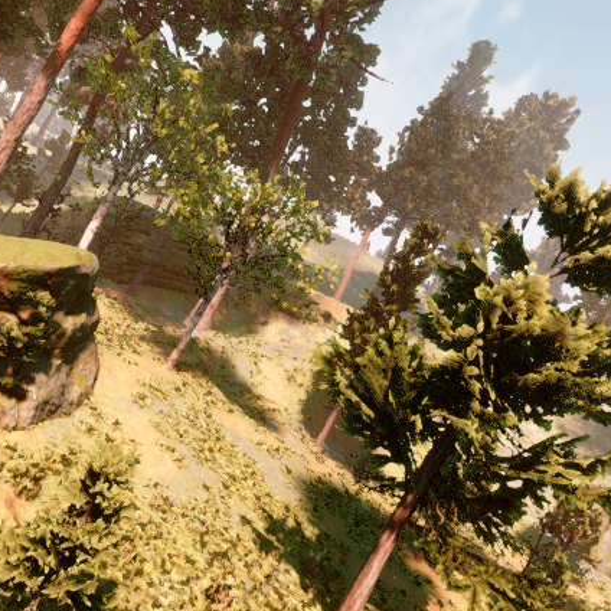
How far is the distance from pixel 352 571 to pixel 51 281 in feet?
45.5

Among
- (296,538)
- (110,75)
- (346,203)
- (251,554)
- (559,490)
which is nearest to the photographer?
(559,490)

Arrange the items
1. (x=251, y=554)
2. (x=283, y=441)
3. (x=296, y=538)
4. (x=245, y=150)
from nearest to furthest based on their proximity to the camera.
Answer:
(x=251, y=554) < (x=296, y=538) < (x=283, y=441) < (x=245, y=150)

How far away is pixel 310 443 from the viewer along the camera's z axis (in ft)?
98.8

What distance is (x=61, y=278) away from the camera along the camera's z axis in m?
12.8

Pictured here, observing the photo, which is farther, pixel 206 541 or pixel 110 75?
pixel 110 75

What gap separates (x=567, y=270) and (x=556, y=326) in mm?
2822

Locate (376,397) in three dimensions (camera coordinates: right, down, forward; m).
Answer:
(1.59, 2.06, 10.82)

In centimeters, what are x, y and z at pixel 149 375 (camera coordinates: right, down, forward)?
(-636, 277, 1845)

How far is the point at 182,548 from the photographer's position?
39.9 ft

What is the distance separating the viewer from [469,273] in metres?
12.7

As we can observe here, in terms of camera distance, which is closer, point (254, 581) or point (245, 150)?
point (254, 581)

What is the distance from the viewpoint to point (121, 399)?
1595cm

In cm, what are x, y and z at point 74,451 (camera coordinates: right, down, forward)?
(-665, 415, 1309)

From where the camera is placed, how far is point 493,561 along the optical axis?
2718cm

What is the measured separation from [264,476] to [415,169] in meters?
52.9

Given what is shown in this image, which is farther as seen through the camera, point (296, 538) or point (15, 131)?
point (15, 131)

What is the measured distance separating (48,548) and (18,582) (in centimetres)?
75

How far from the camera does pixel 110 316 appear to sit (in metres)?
27.7

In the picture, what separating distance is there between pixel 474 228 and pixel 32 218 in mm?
52723

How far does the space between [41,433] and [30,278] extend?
4427mm

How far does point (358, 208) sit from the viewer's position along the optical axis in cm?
5957

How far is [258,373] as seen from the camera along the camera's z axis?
33.3 m
